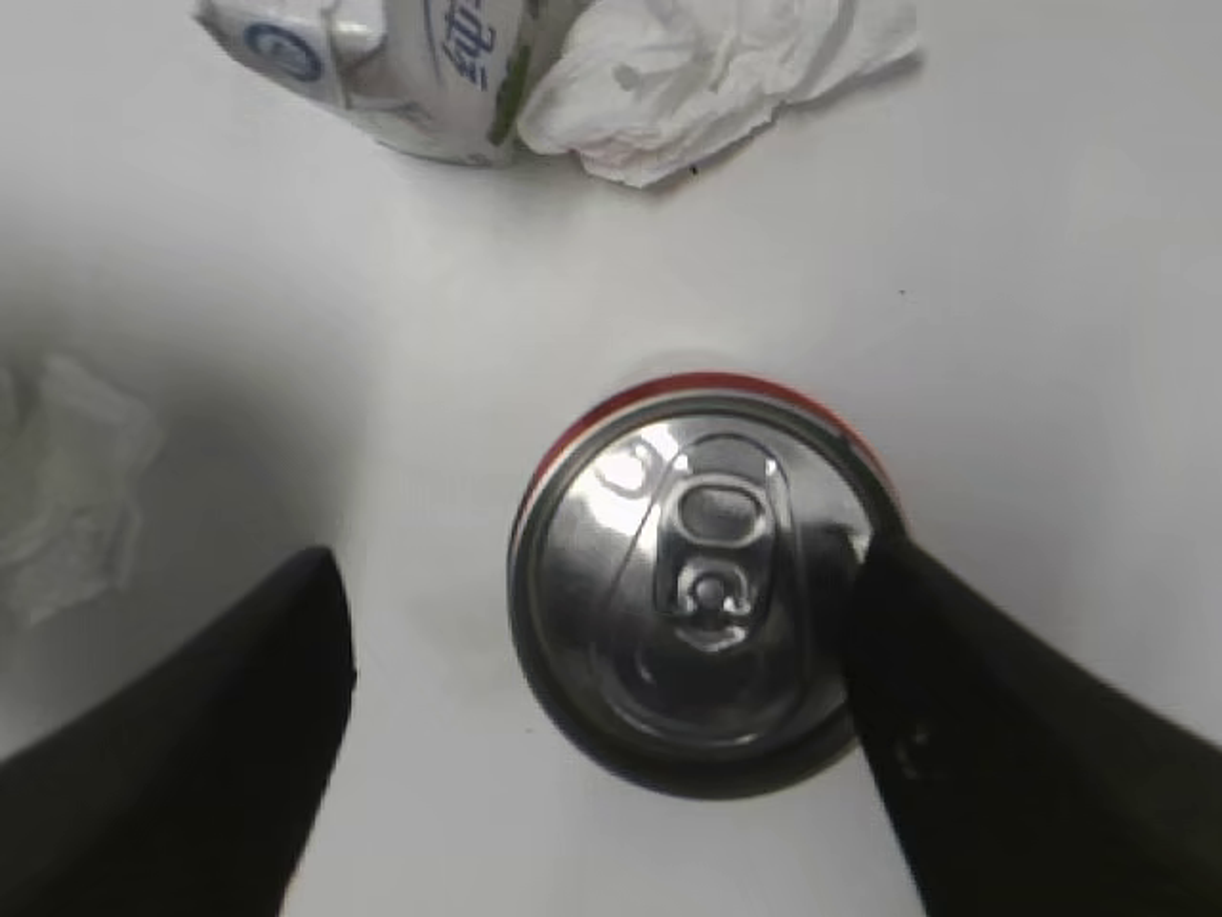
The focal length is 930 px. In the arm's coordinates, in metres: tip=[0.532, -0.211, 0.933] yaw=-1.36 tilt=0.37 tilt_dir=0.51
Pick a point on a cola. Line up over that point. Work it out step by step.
Cola: at (692, 579)
Where the gripper would land: (607, 617)
Error right in the image ≈ 0.011 m
Error up in the image ≈ 0.005 m
Image right, in the arm's axes = (cos(yaw), sin(yaw)) = (cos(-1.36), sin(-1.36)) = (0.209, -0.978)
Image up, in the arm's axes = (-sin(yaw), cos(yaw)) = (0.978, 0.209)
Move = error right · image right + error up · image up = 0.011 · (0.209, -0.978) + 0.005 · (0.978, 0.209) = (0.007, -0.010) m
Target = tip + move = (0.532, -0.211) + (0.007, -0.010) = (0.539, -0.221) m
Length of the move = √(0.007² + (-0.010)²) = 0.012 m
Lined up to begin with (within 0.02 m)? 0.012 < 0.02, so yes
